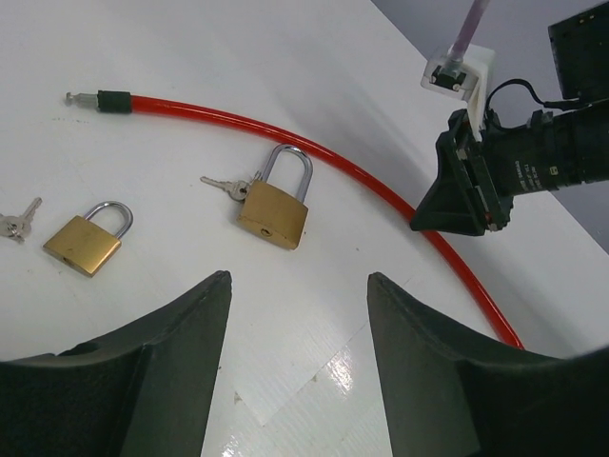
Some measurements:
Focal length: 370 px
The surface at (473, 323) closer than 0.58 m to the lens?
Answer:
yes
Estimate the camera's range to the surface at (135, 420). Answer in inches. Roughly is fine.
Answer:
3
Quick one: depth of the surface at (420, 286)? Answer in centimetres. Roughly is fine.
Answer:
37
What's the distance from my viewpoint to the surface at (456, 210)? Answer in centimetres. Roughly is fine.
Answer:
35
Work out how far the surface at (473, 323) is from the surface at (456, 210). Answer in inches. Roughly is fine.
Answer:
5
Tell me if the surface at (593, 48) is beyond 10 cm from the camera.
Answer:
yes
